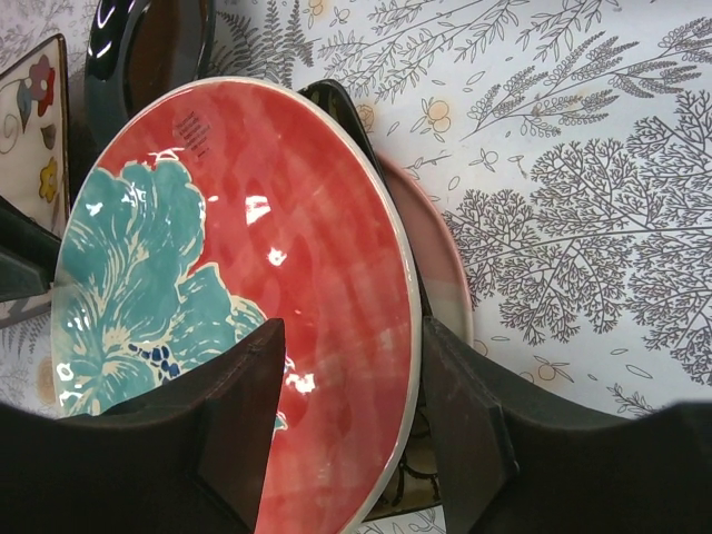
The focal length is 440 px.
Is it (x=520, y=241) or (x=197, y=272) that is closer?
(x=520, y=241)

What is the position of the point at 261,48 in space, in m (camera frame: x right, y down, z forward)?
(-0.059, -0.139, 0.270)

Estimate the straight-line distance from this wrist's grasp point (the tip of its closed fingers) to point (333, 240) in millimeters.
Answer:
37

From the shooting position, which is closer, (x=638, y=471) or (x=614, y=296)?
(x=638, y=471)

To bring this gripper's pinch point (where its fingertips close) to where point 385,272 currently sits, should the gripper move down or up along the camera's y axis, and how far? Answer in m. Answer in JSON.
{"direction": "up", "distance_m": 0.019}

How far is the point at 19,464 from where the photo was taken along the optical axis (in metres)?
0.04

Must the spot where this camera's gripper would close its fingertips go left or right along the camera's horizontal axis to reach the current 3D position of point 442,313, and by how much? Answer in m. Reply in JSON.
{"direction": "right", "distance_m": 0.041}

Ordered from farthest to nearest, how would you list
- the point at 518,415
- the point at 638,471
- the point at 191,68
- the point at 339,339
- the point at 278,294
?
the point at 191,68, the point at 278,294, the point at 339,339, the point at 518,415, the point at 638,471

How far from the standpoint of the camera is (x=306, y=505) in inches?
6.53

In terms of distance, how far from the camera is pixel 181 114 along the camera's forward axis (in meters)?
0.20

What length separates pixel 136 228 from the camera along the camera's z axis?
231 millimetres

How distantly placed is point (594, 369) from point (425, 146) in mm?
125

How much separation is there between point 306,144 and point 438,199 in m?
0.07

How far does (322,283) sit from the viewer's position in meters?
0.17

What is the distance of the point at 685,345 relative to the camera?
0.16m

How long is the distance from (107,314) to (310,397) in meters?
0.14

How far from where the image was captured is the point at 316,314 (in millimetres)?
176

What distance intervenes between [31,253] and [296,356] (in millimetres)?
178

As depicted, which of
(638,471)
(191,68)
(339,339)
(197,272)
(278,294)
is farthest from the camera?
(191,68)

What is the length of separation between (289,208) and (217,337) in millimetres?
72

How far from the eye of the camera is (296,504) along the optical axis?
0.554ft

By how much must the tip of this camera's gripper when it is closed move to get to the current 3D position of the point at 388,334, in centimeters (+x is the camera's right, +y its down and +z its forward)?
(1.2, 0.2, 0.1)

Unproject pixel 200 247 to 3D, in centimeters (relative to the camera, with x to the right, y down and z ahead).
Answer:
(-7.6, -1.2, 21.2)

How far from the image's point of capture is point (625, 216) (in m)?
0.17

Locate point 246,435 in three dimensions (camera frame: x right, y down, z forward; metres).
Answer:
(-0.024, 0.036, 0.097)

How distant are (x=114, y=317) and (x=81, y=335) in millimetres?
22

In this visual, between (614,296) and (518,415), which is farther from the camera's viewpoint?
(614,296)
